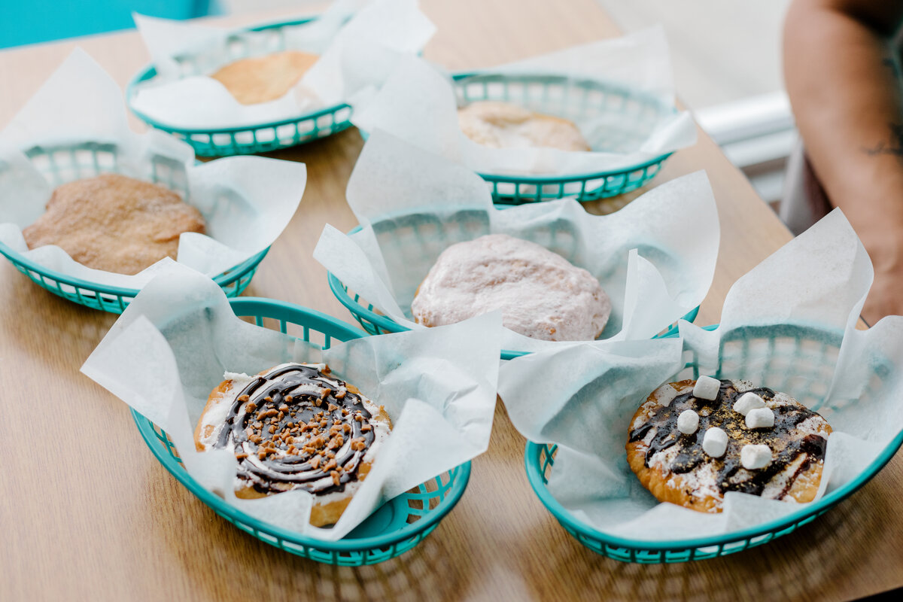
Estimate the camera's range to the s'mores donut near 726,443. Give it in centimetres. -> 67.3cm.
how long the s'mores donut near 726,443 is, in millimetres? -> 108mm.
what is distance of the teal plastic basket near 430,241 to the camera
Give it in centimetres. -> 85.5cm.
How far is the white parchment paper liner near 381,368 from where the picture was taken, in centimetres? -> 72.1cm.
